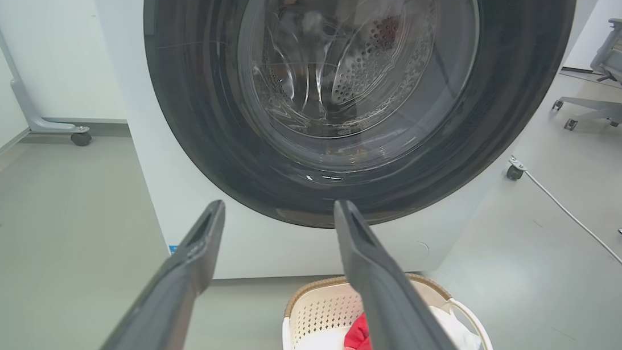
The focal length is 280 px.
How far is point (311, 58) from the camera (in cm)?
38.3
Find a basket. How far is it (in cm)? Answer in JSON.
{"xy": [324, 308], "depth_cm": 53.9}
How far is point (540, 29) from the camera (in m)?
0.31
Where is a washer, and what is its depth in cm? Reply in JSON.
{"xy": [316, 92], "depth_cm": 41.5}
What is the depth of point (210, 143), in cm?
39.5
